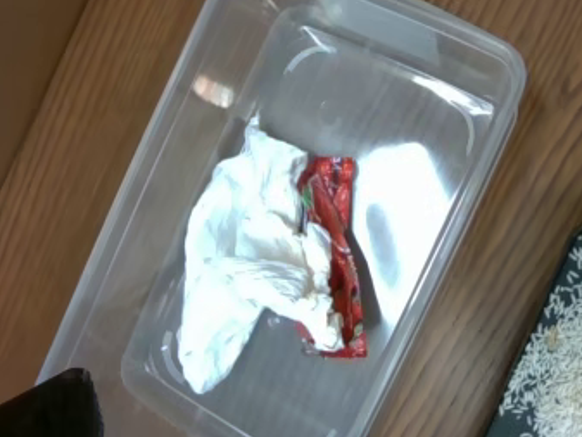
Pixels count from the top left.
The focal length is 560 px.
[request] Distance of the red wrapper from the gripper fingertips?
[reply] 29.9 cm
